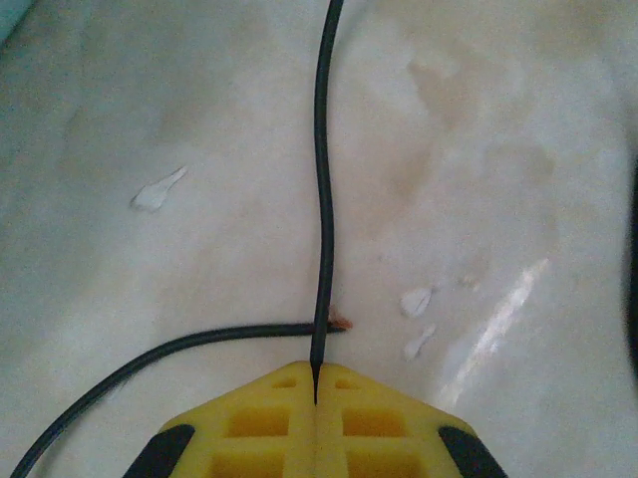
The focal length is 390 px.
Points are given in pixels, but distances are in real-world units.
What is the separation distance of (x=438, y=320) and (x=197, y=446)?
6.3cm

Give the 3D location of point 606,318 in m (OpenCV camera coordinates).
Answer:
(0.073, 0.019, 0.096)

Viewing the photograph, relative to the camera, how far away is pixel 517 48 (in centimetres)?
9.9

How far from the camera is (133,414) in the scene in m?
0.099

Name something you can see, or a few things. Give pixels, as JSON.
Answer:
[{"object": "loose black cable", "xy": [321, 199]}]

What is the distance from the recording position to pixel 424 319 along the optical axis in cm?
9.8

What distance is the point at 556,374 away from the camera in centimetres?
9.6

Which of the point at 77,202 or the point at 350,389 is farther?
the point at 77,202

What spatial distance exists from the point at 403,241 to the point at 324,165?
2.7cm

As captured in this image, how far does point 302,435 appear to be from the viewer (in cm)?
6.2

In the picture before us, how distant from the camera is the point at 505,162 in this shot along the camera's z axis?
98 mm

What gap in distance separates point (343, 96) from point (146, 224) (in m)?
0.061

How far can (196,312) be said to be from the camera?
0.100 meters

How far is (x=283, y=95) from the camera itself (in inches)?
3.96

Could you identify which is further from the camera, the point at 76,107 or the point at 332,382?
the point at 76,107

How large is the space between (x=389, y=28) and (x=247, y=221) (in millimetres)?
62

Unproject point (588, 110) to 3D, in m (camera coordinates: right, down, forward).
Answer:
(0.070, -0.033, 0.098)
